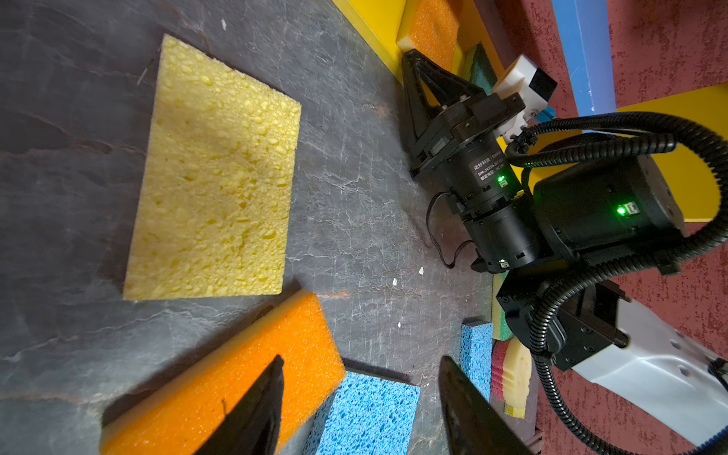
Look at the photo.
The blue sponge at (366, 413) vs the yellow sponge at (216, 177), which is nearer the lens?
yellow sponge
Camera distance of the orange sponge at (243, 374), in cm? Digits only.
14.6
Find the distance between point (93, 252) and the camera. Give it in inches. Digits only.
4.6
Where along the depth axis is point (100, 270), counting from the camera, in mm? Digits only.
120
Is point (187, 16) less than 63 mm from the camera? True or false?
False.
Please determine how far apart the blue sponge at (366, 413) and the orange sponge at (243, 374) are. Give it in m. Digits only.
0.123
